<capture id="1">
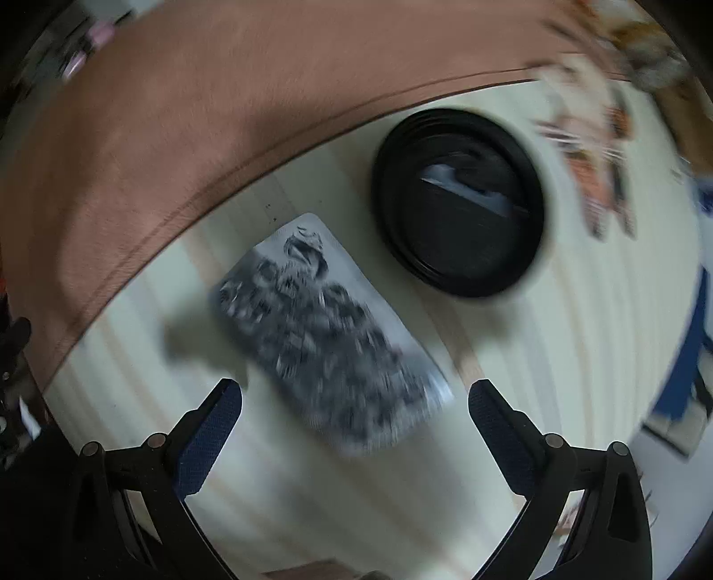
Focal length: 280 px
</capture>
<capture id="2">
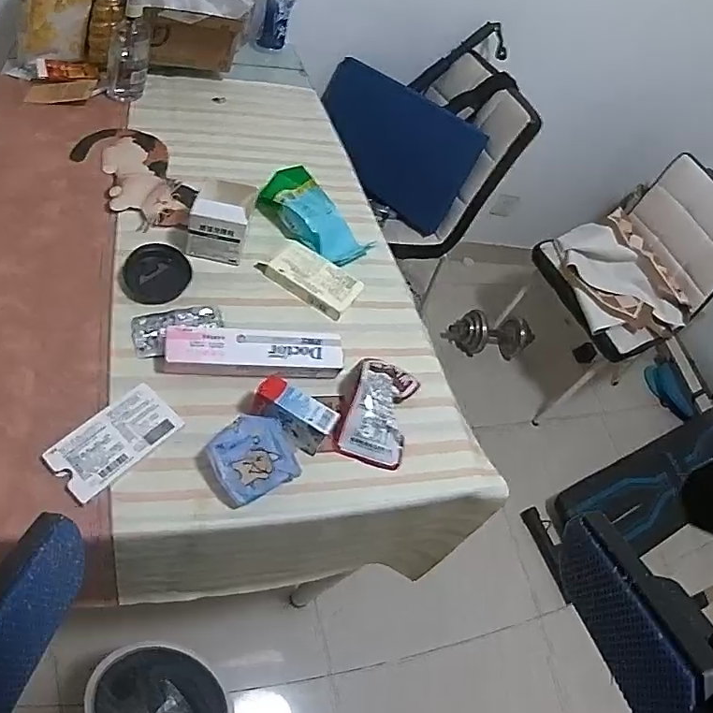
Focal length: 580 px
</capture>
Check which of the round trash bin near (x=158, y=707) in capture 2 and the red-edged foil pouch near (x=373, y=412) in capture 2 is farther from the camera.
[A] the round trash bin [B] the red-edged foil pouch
[A]
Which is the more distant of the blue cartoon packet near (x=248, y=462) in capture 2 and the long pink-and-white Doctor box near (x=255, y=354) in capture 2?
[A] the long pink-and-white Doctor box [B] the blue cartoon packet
[A]
